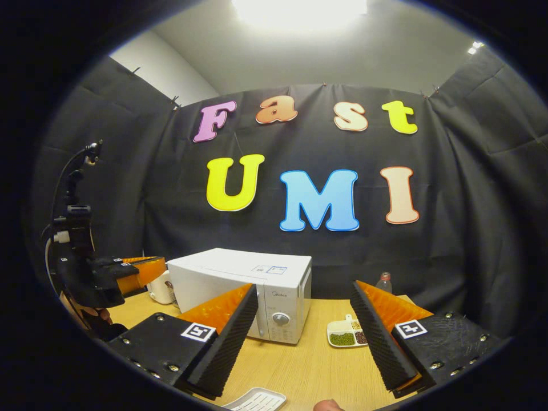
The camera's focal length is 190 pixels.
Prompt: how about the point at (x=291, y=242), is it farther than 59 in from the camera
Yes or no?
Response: No

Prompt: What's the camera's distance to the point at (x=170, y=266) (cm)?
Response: 45.8 cm

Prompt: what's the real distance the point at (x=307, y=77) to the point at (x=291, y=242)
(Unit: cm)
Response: 227.2 cm

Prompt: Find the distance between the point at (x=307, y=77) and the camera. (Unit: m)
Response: 1.775 m

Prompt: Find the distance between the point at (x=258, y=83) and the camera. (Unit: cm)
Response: 201.0 cm

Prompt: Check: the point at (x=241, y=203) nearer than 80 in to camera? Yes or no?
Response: Yes

